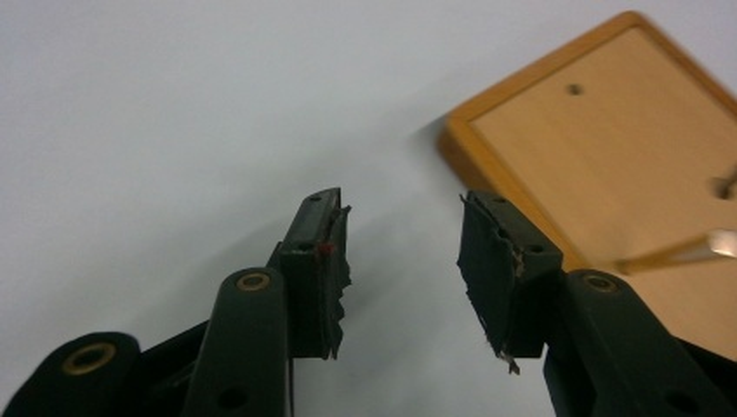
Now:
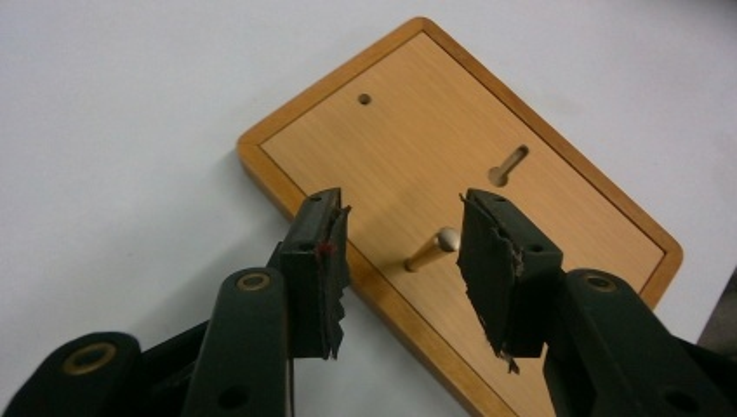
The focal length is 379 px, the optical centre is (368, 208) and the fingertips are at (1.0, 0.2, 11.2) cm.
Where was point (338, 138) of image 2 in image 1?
[546, 125]
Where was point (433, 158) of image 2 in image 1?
[645, 159]
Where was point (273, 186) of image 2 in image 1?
[484, 165]
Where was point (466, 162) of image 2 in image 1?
[685, 168]
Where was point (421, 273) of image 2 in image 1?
[644, 277]
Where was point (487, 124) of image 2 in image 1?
[707, 130]
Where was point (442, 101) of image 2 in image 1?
[656, 100]
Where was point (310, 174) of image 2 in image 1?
[519, 157]
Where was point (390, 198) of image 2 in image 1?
[603, 195]
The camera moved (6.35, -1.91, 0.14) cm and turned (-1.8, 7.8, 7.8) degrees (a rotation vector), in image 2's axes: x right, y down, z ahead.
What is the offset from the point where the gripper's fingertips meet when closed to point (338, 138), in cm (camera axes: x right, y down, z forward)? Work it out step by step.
In image 1: (546, 125)
Lens distortion: small
Corrected for the turn = (546, 125) rotated by (1.8, -7.8, -7.8) degrees = (475, 98)
Parallax in x = 475 − 338 = 137 px
Pixels from centre = 475 − 368 = 107 px
Depth = (focal length × move right − pixels from centre × move ahead) / parallax = (379 × 6.35 − 107 × 0.14) / 137 = (2406.65 − 14.98) / 137 = 2391.67 / 137 = 17.5 cm
Right of the camera = (x − centre x) × depth / focal length = (338 − 368) × 17.5 / 379 = -1.4 cm
Down from the camera = (y − centre y) × depth / focal length = (138 − 208) × 17.5 / 379 = -3.2 cm
From the fingertips = (right, down, depth) − fingertips = (-1.4, -3.2, 17.5) − (1.0, 0.2, 11.2) = (-2.4, -3.4, 6.3) cm
Between the fingers? no
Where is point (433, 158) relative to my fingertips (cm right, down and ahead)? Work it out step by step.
In image 1: (645, 159)
Lens distortion: small
Corrected for the turn = (645, 159) rotated by (1.8, -7.8, -7.8) degrees = (565, 120)
Parallax in x = 565 − 433 = 132 px
Pixels from centre = 565 − 368 = 197 px
Depth = (focal length × move right − pixels from centre × move ahead) / parallax = (379 × 6.35 − 197 × 0.14) / 132 = (2406.65 − 27.58) / 132 = 2379.07 / 132 = 18.0 cm
Right of the camera = (x − centre x) × depth / focal length = (433 − 368) × 18.0 / 379 = 3.1 cm
Down from the camera = (y − centre y) × depth / focal length = (158 − 208) × 18.0 / 379 = -2.4 cm
From the fingertips = (right, down, depth) − fingertips = (3.1, -2.4, 18.0) − (1.0, 0.2, 11.2) = (2.1, -2.6, 6.8) cm
Between the fingers? no
